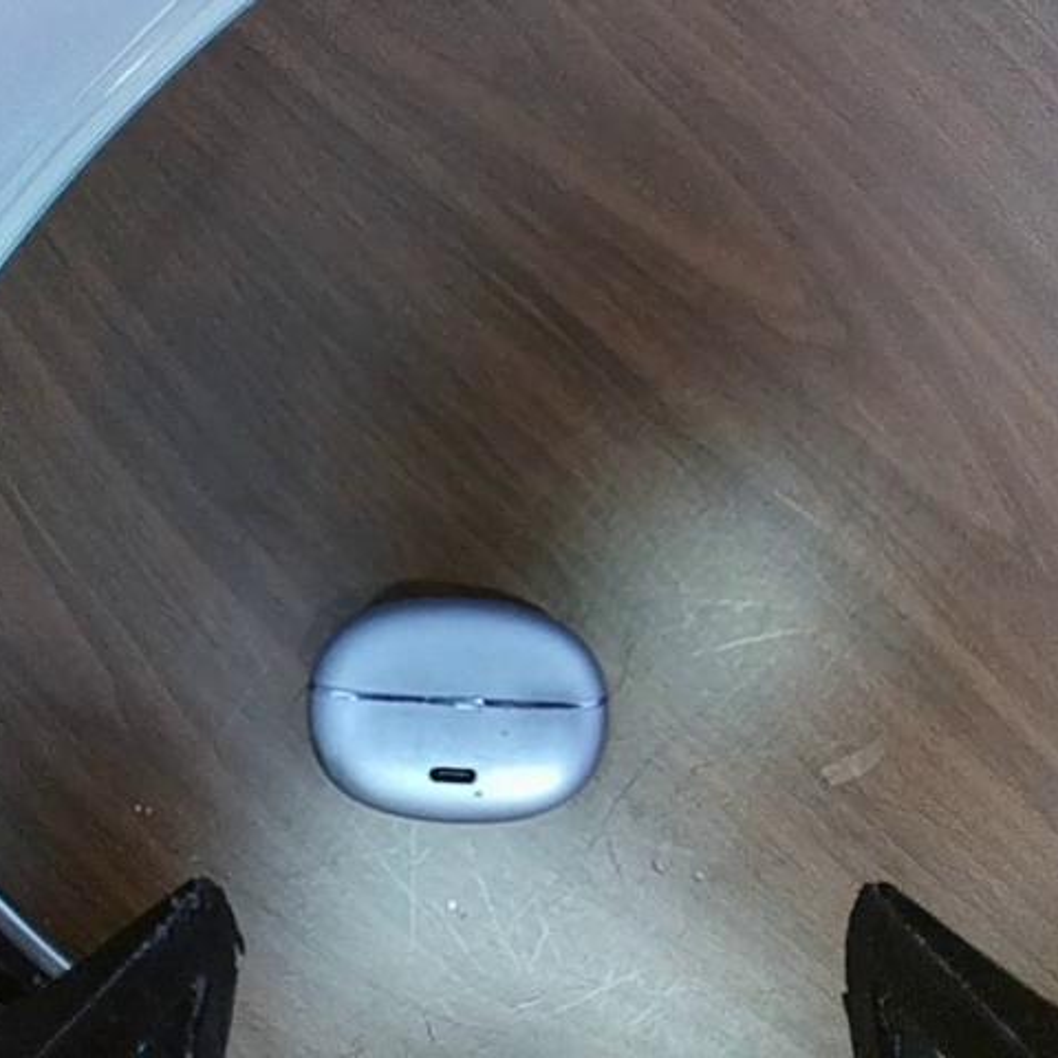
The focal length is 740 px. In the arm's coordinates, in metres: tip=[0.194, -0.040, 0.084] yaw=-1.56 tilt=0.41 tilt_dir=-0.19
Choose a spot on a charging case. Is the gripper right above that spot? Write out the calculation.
Charging case: at (457, 710)
Where the gripper would land: (518, 806)
Offset right in the image ≈ -0.012 m
Offset up in the image ≈ 0.021 m
Image right, in the arm's axes = (cos(yaw), sin(yaw)) = (cos(-1.56), sin(-1.56)) = (0.011, -1.000)
Image up, in the arm's axes = (-sin(yaw), cos(yaw)) = (1.000, 0.011)
Move = offset right · image right + offset up · image up = -0.012 · (0.011, -1.000) + 0.021 · (1.000, 0.011) = (0.021, 0.012) m
Target = tip + move = (0.194, -0.040) + (0.021, 0.012) = (0.215, -0.028) m
Length of the move = √(0.021² + 0.012²) = 0.024 m
Lined up (within 0.02 m)? 0.024 ≥ 0.02, so no
